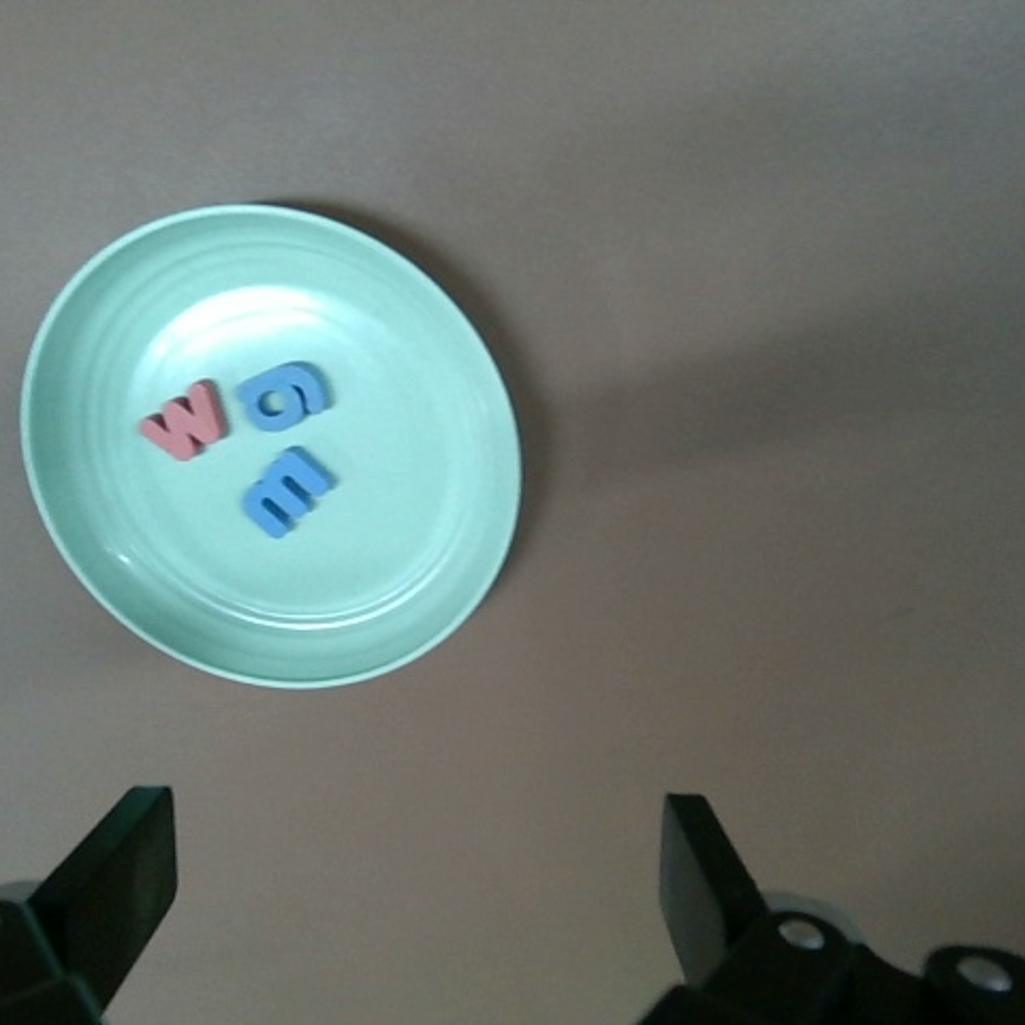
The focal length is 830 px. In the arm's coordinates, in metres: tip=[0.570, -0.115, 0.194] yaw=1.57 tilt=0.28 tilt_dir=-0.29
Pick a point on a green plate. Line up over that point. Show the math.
Green plate: pixel (477, 460)
Spot straight below the gripper: (482, 517)
Gap right in the picture ≈ -0.002 m
Gap up in the picture ≈ 0.023 m
Picture right, in the arm's axes = (cos(yaw), sin(yaw)) = (cos(1.57), sin(1.57)) = (0.001, 1.000)
Picture up, in the arm's axes = (-sin(yaw), cos(yaw)) = (-1.000, 0.001)
Move = gap right · picture right + gap up · picture up = -0.002 · (0.001, 1.000) + 0.023 · (-1.000, 0.001) = (-0.023, -0.002) m
New position = tip + move = (0.570, -0.115) + (-0.023, -0.002) = (0.547, -0.117) m
Distance to move = √((-0.023)² + (-0.002)²) = 0.023 m
Already lined up (within 0.02 m)? 0.023 ≥ 0.02, so no
